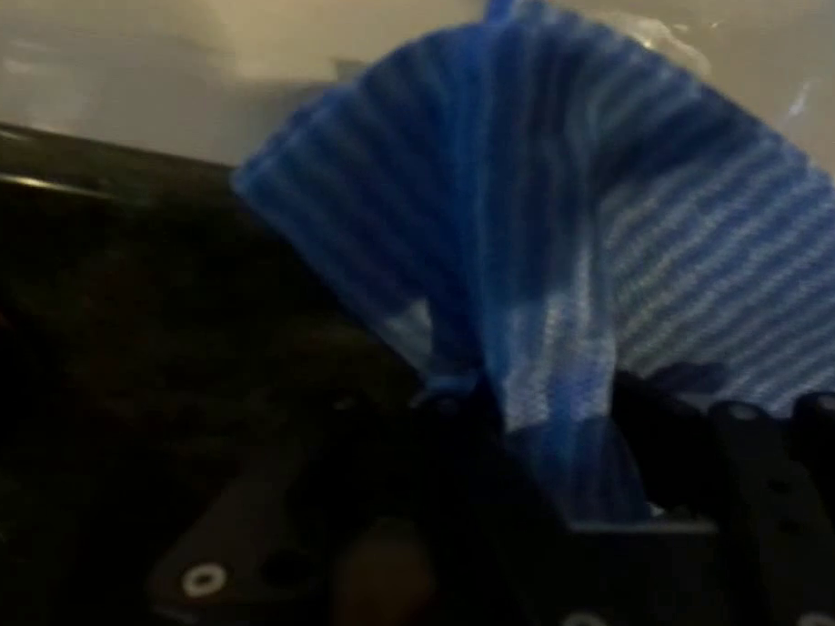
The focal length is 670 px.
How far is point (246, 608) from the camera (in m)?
0.080
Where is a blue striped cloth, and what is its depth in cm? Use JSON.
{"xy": [558, 219], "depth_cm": 13.5}
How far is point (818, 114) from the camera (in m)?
0.193
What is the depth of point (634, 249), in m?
0.153
